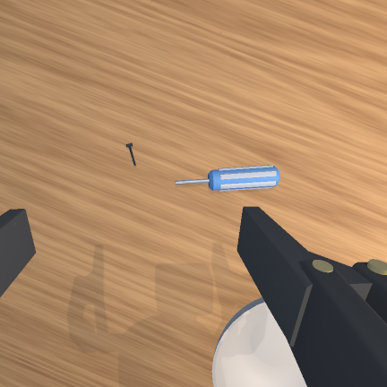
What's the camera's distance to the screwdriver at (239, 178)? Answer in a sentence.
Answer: The camera sees the screwdriver at (239, 178) at a depth of 0.234 metres.
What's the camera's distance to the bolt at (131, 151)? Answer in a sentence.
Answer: The camera sees the bolt at (131, 151) at a depth of 0.238 metres.
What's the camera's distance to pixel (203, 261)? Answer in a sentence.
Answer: The camera sees pixel (203, 261) at a depth of 0.265 metres.
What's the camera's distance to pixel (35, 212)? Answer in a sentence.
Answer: The camera sees pixel (35, 212) at a depth of 0.242 metres.
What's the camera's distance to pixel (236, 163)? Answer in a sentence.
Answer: The camera sees pixel (236, 163) at a depth of 0.253 metres.
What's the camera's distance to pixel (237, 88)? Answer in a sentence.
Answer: The camera sees pixel (237, 88) at a depth of 0.243 metres.
